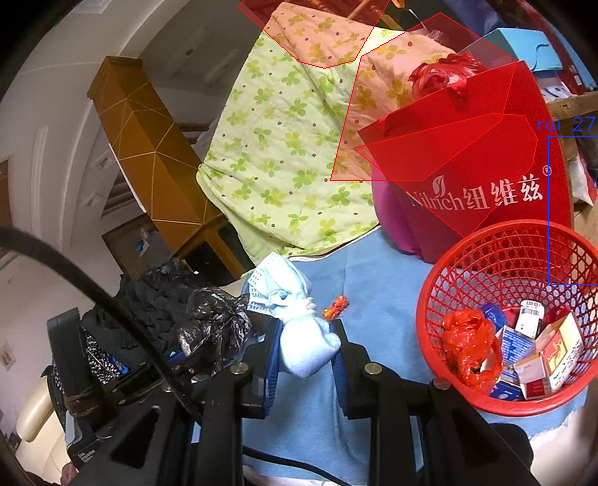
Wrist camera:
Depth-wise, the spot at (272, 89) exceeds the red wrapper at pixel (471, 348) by 83.6 cm.
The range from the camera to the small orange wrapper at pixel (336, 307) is 52.1 cm.
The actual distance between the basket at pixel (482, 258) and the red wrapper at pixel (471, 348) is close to 17.0 cm.
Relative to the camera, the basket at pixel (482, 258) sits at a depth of 23.7 cm.
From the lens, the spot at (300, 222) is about 112.4 cm away.
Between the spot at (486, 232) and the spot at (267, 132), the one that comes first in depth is the spot at (486, 232).
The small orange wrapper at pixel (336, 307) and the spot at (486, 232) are 36.6 cm apart.
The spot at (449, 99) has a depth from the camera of 17.0 cm.
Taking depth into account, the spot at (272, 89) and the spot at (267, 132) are 25.8 cm apart.
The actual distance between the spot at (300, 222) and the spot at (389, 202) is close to 63.6 cm.
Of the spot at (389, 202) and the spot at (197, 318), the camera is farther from the spot at (389, 202).
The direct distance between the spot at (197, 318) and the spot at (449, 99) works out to 36.5 cm.
